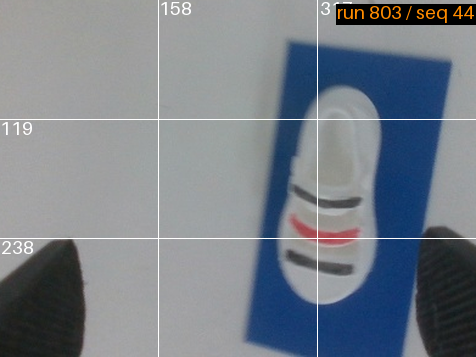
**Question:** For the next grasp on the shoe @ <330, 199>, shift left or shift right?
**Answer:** Right

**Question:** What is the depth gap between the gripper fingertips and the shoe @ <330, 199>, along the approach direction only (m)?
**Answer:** 0.180 m

